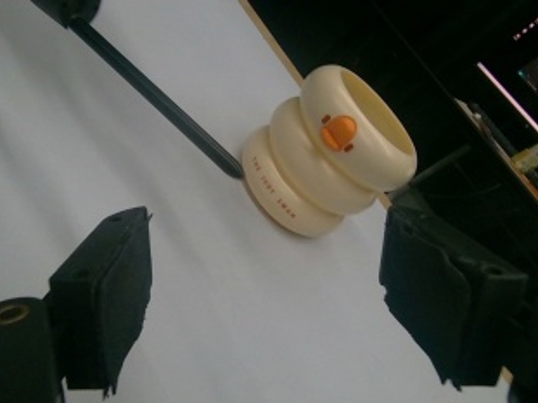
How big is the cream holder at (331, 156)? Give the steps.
Real size ~ 9.4 cm
Opposite edges: (280, 106), (367, 205)
Size in the image = sqrt((367 - 280)**2 + (205 - 106)**2) = 132 px
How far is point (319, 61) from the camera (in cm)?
154.5
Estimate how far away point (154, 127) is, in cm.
26.0
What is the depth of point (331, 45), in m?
1.502
